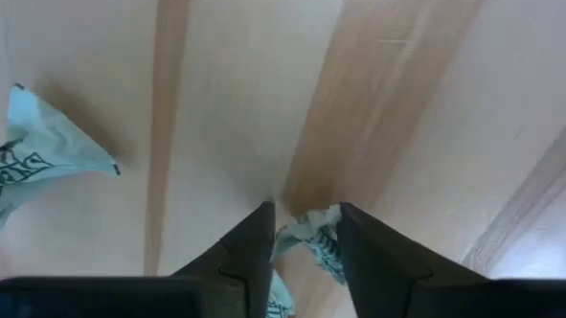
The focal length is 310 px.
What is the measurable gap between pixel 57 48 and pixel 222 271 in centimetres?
6.5

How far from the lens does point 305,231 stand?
0.298 feet

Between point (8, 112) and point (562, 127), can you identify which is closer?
point (8, 112)

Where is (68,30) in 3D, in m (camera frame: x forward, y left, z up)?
(0.071, 0.050, 0.030)

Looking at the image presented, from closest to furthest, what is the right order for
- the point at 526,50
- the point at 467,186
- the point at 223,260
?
the point at 223,260
the point at 526,50
the point at 467,186

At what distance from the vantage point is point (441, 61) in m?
0.086

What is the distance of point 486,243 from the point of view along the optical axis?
5.02 inches

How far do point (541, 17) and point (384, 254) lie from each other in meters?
0.076

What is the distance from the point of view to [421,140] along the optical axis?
0.324 feet

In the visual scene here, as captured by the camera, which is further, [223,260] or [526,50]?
[526,50]

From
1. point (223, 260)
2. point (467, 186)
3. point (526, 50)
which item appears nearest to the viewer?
point (223, 260)

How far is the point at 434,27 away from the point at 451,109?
26mm

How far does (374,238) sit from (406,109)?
1.57 inches

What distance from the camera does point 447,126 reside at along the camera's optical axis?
97mm

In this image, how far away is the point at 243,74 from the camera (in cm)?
8.1

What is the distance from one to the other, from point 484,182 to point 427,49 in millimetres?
57

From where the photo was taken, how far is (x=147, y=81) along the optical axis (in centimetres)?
7.9

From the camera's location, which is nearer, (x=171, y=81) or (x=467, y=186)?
(x=171, y=81)

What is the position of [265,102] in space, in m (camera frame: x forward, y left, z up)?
(0.086, 0.005, 0.015)

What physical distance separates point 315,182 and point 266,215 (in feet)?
0.067

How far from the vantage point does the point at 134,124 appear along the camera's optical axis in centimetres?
8.4

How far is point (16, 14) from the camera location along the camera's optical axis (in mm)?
68

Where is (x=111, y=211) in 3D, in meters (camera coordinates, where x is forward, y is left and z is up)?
(0.098, 0.055, -0.017)
